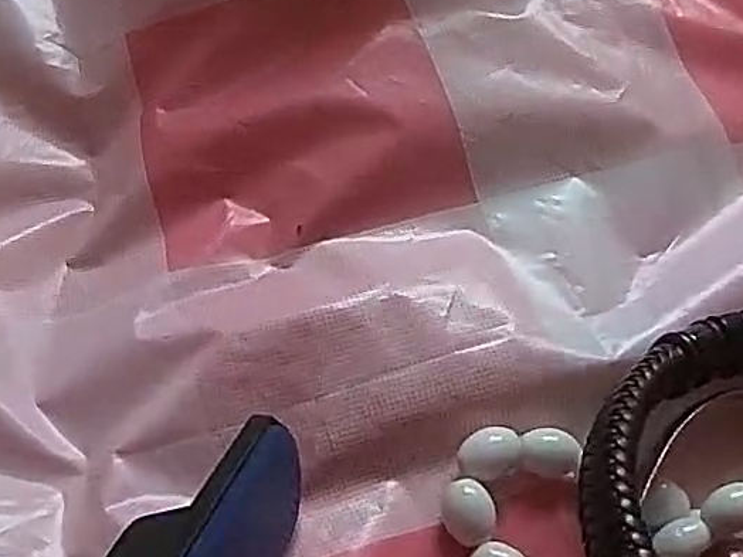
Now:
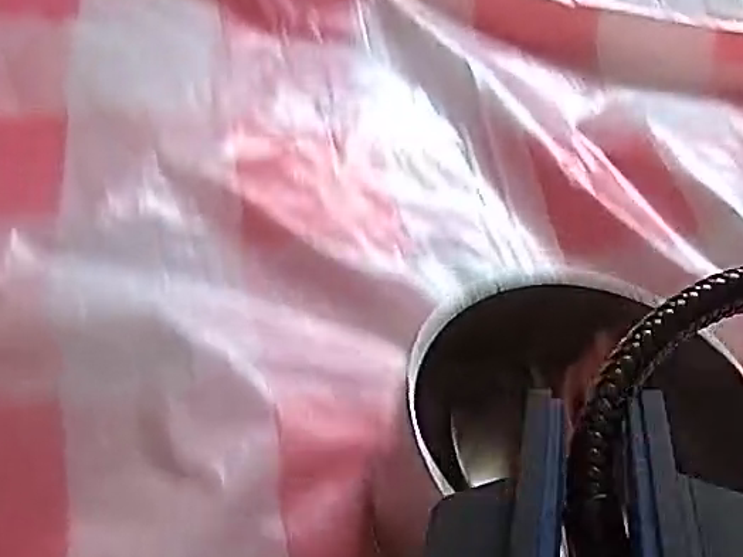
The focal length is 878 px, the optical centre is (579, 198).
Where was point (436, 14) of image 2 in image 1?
out of view
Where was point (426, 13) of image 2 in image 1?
out of view
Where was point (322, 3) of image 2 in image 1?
out of view
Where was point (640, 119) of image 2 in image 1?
out of view
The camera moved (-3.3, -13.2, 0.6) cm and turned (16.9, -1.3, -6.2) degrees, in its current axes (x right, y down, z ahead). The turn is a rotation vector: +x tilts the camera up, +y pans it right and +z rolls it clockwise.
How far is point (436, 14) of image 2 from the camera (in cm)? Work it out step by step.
Match in image 1: out of view, so can't triangulate
Depth by eye ≈ 37.9 cm
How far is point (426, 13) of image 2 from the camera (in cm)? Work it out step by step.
Match in image 1: out of view, so can't triangulate
Depth by eye ≈ 37.5 cm
